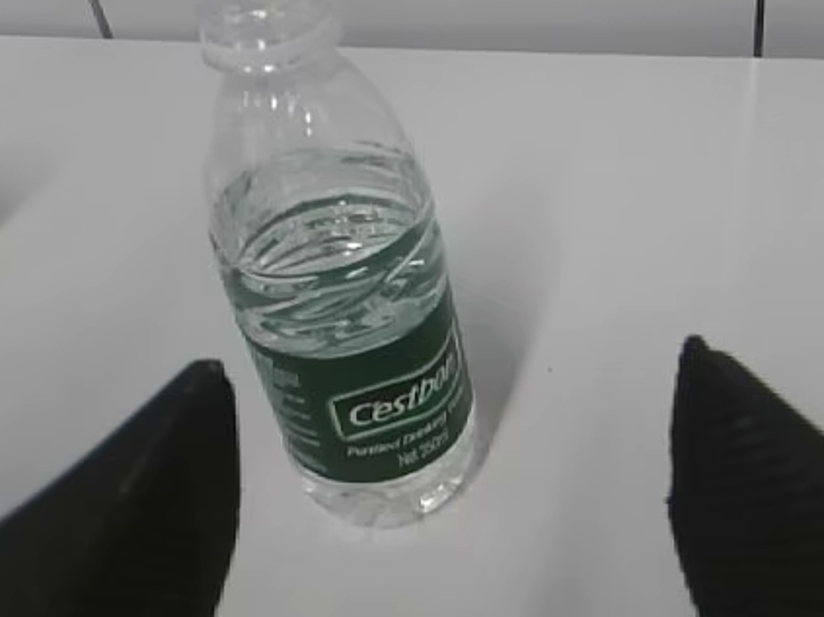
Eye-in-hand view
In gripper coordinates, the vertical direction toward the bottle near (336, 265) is down.
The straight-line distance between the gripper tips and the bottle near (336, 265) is 122 mm.
